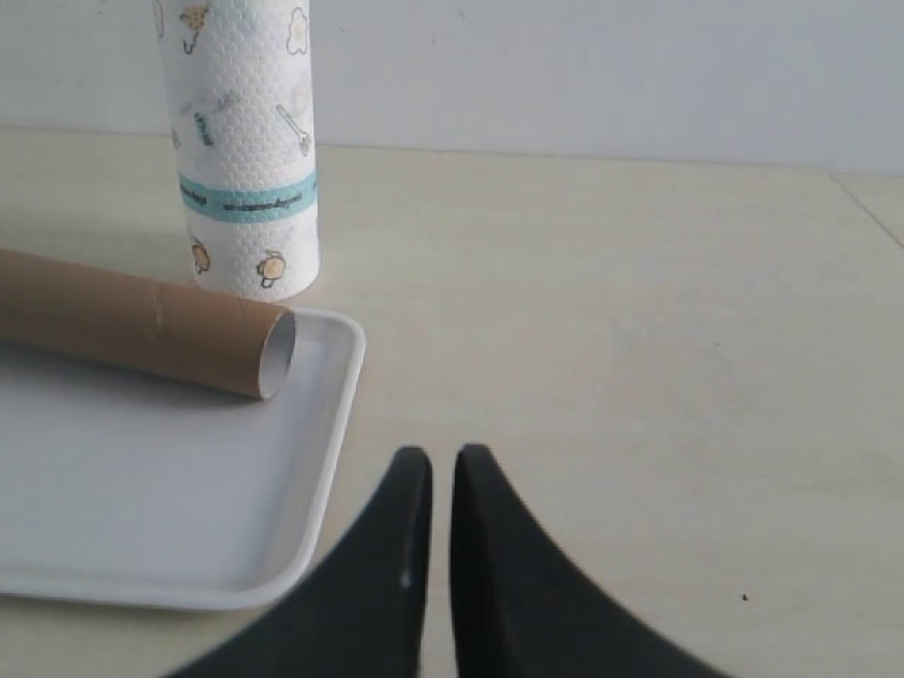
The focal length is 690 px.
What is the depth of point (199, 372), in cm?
36.0
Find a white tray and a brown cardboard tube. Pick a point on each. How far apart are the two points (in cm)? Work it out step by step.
White tray: pixel (143, 495), depth ≈ 32.1 cm
Brown cardboard tube: pixel (134, 319), depth ≈ 35.7 cm
Offset across the image ≈ 8.2 cm
Depth offset = 35.7 - 32.1 = 3.6 cm
Straight-line distance = sqrt(offset across the image^2 + depth offset^2) = sqrt(8.2^2 + 3.6^2) = 9.0 cm
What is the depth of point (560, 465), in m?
0.35
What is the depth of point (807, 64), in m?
0.61
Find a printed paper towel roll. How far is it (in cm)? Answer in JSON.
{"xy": [242, 141], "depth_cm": 38.9}
